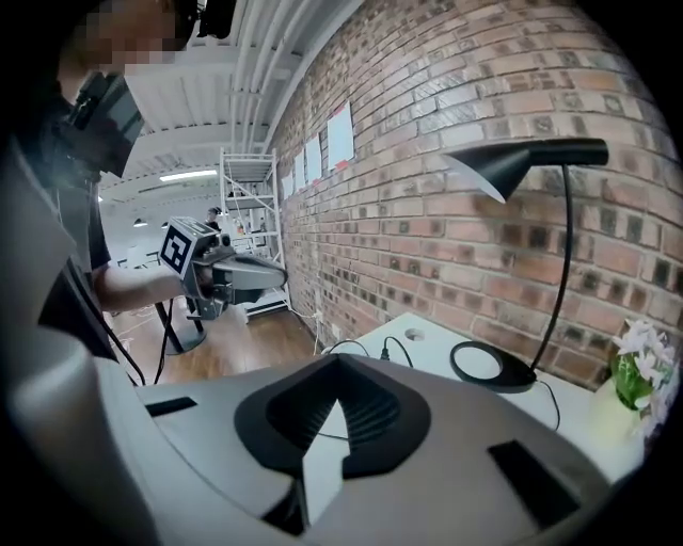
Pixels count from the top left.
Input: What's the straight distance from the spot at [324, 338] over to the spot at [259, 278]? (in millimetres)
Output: 1170 mm
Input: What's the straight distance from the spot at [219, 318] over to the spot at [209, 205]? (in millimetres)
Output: 3037 mm
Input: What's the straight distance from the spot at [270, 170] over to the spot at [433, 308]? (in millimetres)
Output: 2268 mm
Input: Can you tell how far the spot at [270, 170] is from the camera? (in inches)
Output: 69.5 in
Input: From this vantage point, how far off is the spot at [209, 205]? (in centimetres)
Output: 311.2 cm
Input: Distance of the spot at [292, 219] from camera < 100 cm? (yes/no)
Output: no
